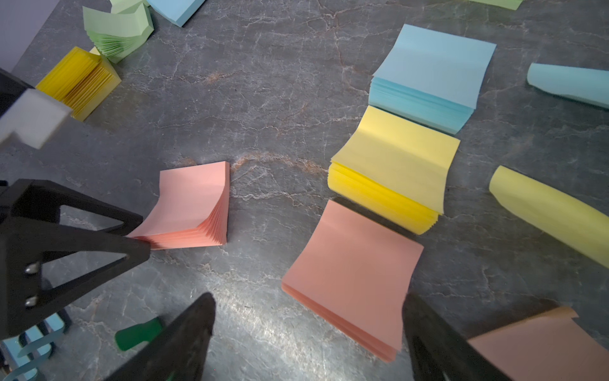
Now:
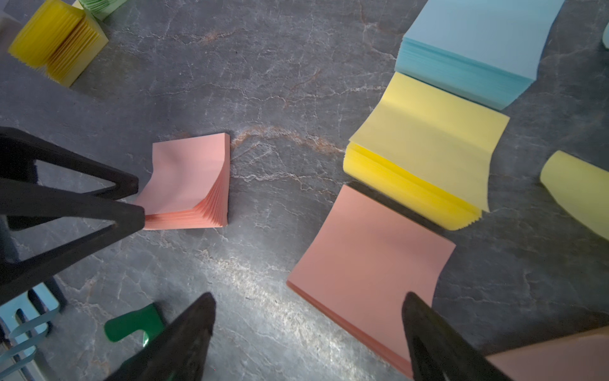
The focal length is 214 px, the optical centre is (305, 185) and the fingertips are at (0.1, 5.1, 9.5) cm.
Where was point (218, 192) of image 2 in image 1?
[219, 212]
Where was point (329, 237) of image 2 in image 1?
[318, 246]
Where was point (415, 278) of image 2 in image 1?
[393, 278]
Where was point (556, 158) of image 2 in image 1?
[499, 172]
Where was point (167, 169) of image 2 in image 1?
[173, 194]
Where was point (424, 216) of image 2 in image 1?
[398, 223]
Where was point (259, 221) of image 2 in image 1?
[256, 235]
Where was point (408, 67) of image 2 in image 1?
[379, 101]
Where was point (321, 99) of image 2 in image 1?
[308, 128]
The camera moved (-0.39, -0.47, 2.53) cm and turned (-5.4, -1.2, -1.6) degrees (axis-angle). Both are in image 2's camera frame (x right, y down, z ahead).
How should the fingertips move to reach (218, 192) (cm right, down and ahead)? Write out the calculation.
In image 1: (219, 212)
Lens distortion: small
Corrected for the turn = (219, 212) rotated by (5.4, 1.2, 1.6) degrees = (224, 189)
Parallax in x = 224 - 218 = 6 px, too small to triangulate
Depth by eye ≈ 17.5 cm
Right of the camera = (x - centre x) · depth / focal length = (218 - 305) · 17.5 / 214 = -7.1 cm
Down from the camera = (y - centre y) · depth / focal length = (192 - 185) · 17.5 / 214 = 0.6 cm
Offset = (right, down, depth) - fingertips = (-7.1, 0.6, 17.5) - (0.1, 5.1, 9.5) = (-7.2, -4.5, 8.0) cm
Between the fingers? no
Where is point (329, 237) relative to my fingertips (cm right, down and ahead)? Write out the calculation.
In image 1: (318, 246)
Lens distortion: small, but non-square pixels can throw off triangulation
Depth by eye ≈ 14.5 cm
Right of the camera ≈ 1.6 cm
Down from the camera ≈ 3.3 cm
Offset = (right, down, depth) - fingertips = (1.6, 3.3, 14.5) - (0.1, 5.1, 9.5) = (1.5, -1.8, 5.0) cm
Between the fingers? no
